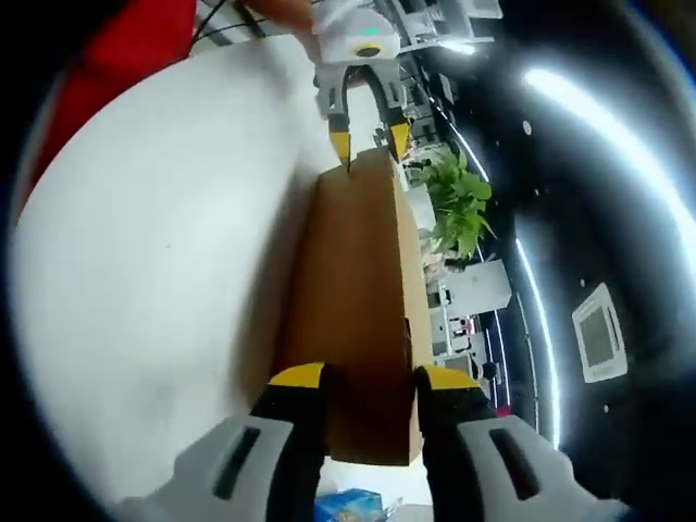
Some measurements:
the spot at 530,228 depth from viewpoint = 2.99 m
distance the spot at 273,351 to the spot at 401,121 = 0.25 m
depth of the spot at 480,319 = 5.04 m
the spot at 480,319 to the spot at 213,271 straight line = 5.86 m
camera proximity the spot at 401,121 vs the spot at 483,89 = The spot at 401,121
the spot at 273,351 camera depth = 0.15 m
the spot at 531,213 depth estimate = 2.84 m
